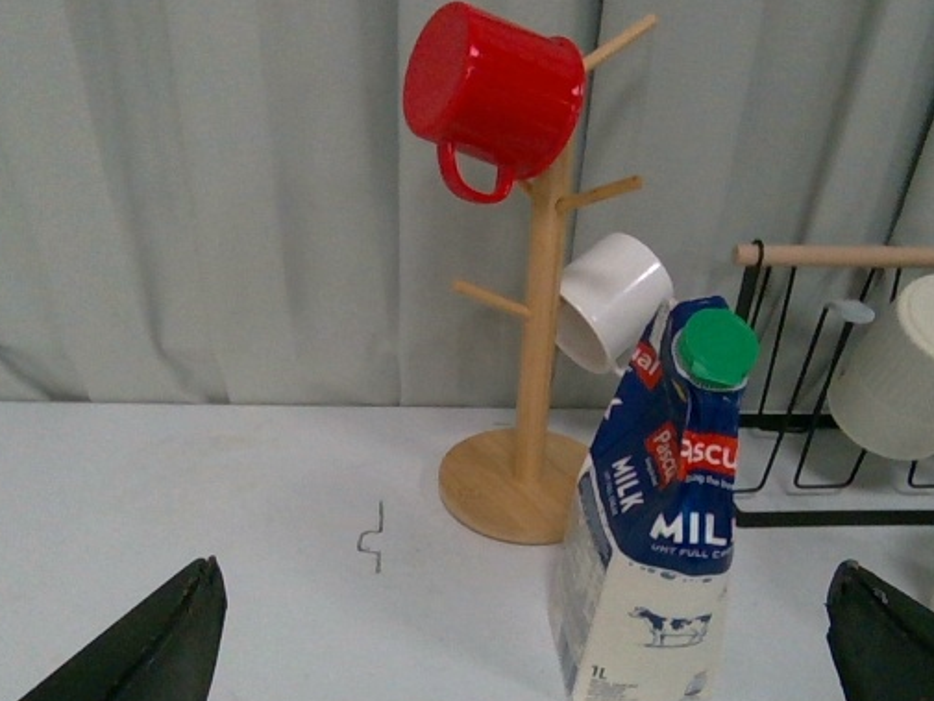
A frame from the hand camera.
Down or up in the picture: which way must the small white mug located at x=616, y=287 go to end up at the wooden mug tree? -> Down.
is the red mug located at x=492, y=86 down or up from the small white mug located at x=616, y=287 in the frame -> Up.
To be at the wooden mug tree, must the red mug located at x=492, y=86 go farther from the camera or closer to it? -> Farther.
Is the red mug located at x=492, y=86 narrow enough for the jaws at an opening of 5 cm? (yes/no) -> No.
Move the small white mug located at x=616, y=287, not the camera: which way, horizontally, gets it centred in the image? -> Left.
